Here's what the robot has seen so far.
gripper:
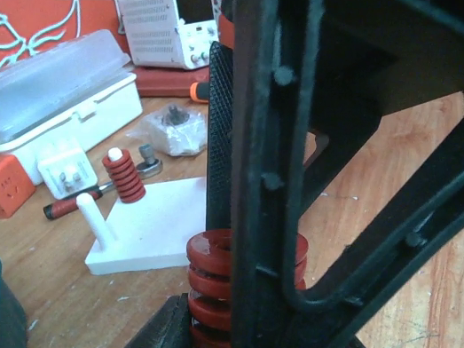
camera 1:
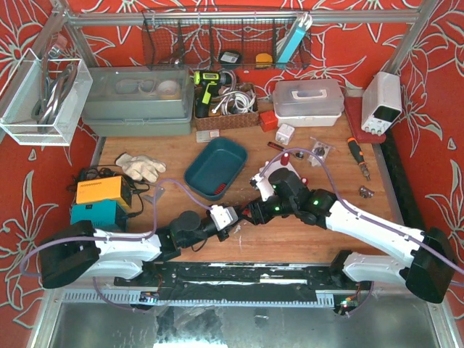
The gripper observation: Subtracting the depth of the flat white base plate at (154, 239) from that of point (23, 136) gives 136 millimeters.
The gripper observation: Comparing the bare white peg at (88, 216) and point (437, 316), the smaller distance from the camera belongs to point (437, 316).
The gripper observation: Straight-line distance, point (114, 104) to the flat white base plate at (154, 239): 340 millimeters.
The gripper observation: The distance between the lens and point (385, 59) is 95 millimeters.
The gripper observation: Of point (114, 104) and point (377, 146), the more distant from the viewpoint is point (114, 104).
